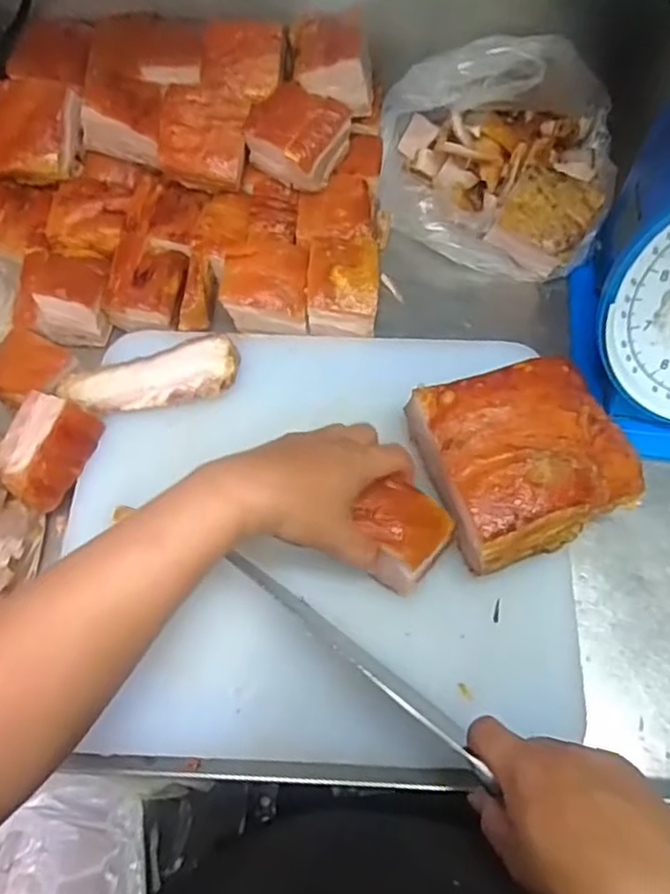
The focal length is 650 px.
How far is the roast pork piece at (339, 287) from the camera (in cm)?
60.0
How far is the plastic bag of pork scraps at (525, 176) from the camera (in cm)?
63.5
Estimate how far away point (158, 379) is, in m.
0.534
